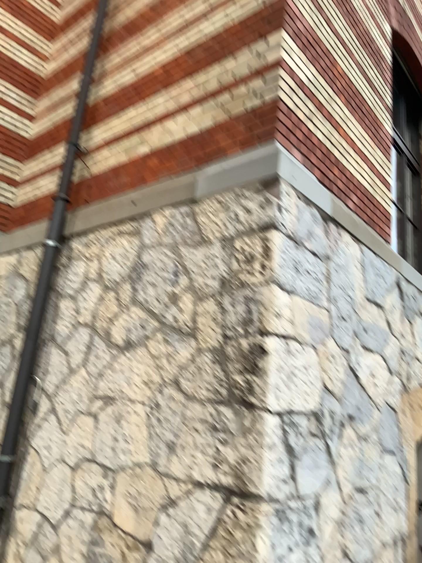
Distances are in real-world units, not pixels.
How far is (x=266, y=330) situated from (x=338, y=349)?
787 millimetres

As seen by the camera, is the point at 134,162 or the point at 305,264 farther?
the point at 134,162

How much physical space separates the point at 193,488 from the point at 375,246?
7.04ft

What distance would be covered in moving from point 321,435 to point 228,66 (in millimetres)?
2446

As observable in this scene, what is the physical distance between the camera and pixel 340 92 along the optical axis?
360 centimetres

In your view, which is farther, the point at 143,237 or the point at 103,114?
the point at 103,114

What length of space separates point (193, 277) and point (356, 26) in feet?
9.68

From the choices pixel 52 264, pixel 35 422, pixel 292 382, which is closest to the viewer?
pixel 292 382

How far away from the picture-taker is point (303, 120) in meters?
3.05

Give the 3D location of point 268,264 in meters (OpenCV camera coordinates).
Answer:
(0.30, -0.06, 2.38)

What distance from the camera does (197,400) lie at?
241 cm

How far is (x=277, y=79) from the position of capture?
2916mm

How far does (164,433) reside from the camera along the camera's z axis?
2.48 metres

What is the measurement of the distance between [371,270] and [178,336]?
1.60 metres

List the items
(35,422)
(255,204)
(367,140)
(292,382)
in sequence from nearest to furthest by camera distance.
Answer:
(292,382) → (255,204) → (35,422) → (367,140)

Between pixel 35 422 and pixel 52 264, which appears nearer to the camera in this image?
pixel 35 422

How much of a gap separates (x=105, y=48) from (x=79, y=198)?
5.13ft

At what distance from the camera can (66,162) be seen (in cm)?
403

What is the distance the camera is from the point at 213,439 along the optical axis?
227 cm

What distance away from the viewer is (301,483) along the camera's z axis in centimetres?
237

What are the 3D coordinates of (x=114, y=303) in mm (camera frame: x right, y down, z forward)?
(-633, 185, 3082)

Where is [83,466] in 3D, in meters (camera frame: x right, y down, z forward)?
(-0.77, 1.16, 2.83)

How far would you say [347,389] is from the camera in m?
2.87
